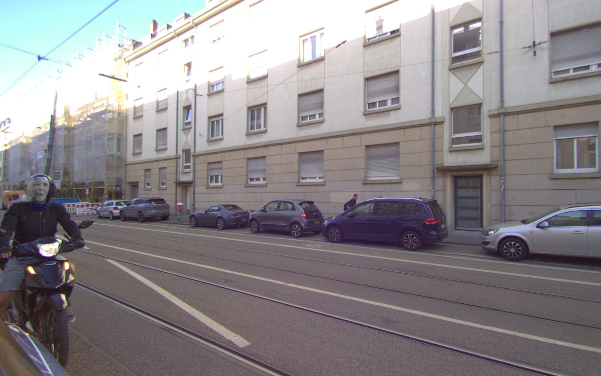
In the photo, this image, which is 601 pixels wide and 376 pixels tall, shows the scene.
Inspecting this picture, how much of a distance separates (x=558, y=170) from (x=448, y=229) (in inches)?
177

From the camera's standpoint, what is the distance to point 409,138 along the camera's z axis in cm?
1444

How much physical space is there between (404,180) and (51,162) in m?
41.5

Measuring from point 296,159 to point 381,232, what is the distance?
27.7 feet

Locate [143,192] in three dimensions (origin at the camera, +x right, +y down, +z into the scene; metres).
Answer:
(-13.87, 0.40, 28.70)

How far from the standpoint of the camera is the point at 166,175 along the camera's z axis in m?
26.5

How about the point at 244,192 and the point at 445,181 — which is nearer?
the point at 445,181

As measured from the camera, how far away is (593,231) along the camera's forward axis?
7.77 metres

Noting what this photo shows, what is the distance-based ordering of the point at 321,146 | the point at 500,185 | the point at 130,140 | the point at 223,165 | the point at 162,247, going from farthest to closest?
the point at 130,140
the point at 223,165
the point at 321,146
the point at 500,185
the point at 162,247

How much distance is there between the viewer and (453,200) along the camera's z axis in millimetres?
13446

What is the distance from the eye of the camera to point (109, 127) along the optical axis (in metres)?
31.8

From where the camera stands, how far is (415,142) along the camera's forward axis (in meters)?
14.3

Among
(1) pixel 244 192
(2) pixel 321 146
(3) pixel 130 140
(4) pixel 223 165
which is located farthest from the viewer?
(3) pixel 130 140

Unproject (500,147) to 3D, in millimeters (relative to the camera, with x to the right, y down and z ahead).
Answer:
(7494, -1466, 12336)

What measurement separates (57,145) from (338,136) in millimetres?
37211

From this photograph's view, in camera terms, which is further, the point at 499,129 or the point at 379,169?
the point at 379,169

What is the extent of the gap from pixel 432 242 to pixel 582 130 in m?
6.54

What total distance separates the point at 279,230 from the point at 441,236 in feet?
20.7

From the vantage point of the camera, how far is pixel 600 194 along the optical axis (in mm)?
10610

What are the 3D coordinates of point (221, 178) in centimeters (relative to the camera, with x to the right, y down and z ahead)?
(-556, -63, 2282)

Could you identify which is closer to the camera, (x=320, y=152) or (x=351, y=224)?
(x=351, y=224)

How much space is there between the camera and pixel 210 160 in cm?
2296

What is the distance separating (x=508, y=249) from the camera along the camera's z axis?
28.8ft
